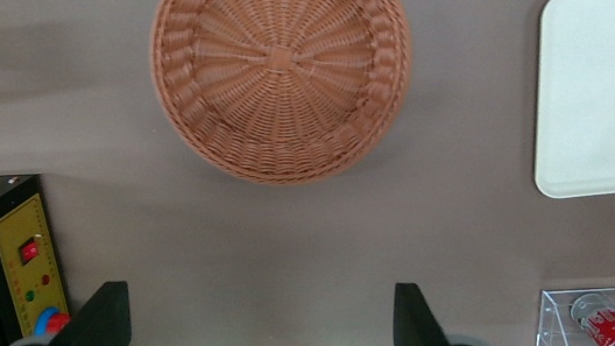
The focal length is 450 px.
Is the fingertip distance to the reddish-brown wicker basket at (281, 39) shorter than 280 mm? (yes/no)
No.
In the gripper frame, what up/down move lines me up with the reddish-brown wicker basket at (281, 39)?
114 mm up.
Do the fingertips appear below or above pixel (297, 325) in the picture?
Above.
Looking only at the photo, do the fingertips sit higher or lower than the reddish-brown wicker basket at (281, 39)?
Lower.
